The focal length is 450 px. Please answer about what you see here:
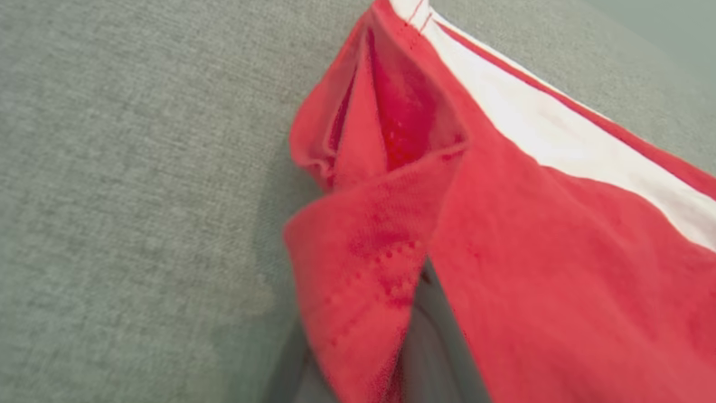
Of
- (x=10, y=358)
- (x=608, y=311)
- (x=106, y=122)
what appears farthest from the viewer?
(x=608, y=311)

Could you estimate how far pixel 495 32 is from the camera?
205mm

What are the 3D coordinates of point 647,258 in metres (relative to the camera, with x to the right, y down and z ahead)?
(0.110, 0.022, 0.163)

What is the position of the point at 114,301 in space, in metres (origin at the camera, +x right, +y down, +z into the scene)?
(-0.051, 0.021, 0.092)

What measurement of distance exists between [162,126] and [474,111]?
0.108 metres

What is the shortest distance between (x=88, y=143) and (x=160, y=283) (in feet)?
0.126

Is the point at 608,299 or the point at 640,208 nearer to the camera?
the point at 608,299

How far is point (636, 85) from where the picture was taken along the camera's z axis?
0.812ft

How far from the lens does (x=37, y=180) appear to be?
9.6cm

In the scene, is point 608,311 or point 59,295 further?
point 608,311

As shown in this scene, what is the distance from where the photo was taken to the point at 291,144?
126mm

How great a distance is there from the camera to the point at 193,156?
113 millimetres

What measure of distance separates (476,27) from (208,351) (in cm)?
17.7

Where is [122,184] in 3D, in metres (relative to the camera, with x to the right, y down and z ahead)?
(-0.055, -0.004, 0.103)

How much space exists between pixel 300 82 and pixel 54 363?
0.097 m

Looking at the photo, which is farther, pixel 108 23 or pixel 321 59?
pixel 321 59

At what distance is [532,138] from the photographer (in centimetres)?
17.7

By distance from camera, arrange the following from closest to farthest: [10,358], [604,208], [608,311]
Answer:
1. [10,358]
2. [608,311]
3. [604,208]

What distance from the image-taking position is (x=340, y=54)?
14.6cm

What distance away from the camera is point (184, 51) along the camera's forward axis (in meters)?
0.127

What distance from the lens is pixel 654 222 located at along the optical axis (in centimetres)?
17.8

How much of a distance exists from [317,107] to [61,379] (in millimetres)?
90

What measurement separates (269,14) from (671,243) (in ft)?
0.585
